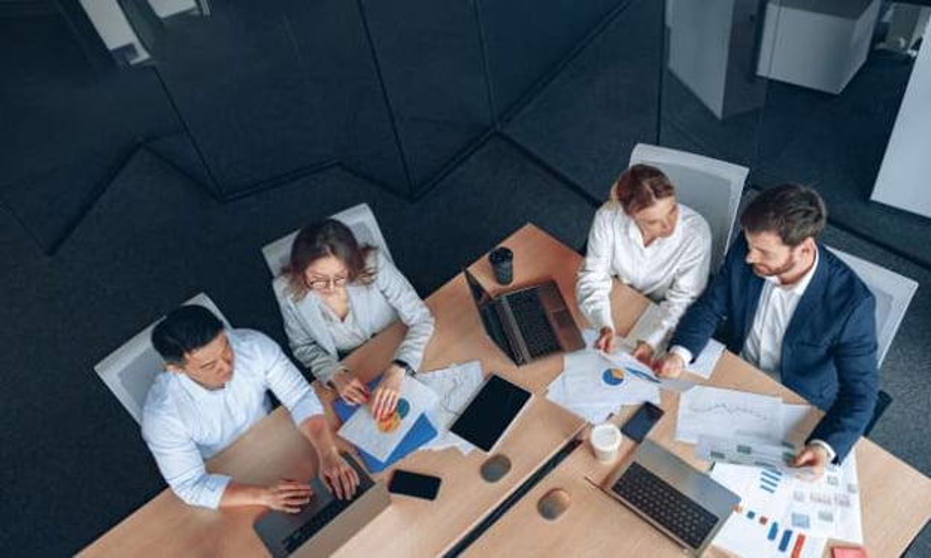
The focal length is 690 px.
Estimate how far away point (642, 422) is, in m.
2.05
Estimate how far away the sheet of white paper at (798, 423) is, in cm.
196.9
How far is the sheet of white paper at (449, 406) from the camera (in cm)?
223.6
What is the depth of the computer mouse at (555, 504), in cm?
192.2
